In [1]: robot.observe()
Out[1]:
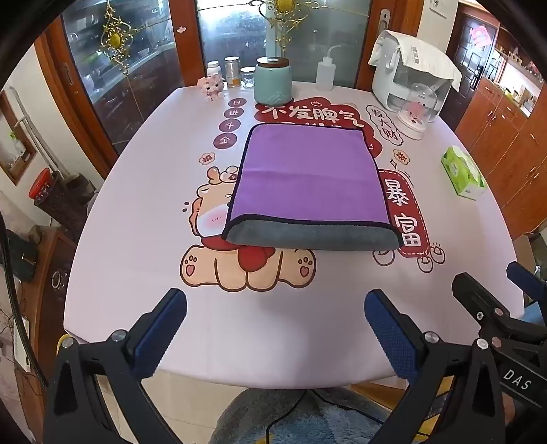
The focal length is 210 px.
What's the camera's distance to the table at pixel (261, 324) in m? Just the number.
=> 0.269
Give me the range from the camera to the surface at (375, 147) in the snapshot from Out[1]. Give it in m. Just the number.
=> 0.475
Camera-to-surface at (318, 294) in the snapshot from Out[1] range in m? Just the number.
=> 0.291
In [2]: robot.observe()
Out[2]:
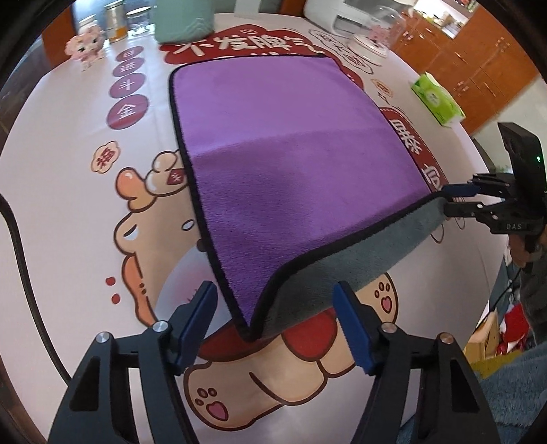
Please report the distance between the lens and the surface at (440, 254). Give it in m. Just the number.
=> 0.213
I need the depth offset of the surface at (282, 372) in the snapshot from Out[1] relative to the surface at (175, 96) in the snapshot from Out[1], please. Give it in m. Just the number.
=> -0.401
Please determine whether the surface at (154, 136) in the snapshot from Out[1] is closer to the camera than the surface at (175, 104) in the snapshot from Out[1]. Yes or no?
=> yes
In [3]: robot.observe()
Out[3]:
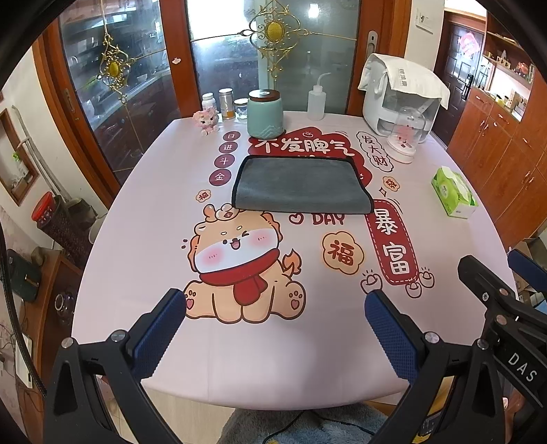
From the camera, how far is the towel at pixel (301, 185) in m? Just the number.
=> 0.469
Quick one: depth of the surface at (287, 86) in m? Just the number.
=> 0.715
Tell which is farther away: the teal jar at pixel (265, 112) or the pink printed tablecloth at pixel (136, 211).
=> teal jar
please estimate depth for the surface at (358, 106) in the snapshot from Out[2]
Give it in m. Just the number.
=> 0.261
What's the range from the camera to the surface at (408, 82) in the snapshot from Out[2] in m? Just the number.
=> 0.409
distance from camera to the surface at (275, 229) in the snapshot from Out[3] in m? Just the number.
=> 0.412
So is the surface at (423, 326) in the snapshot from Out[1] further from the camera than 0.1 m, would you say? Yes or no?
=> yes
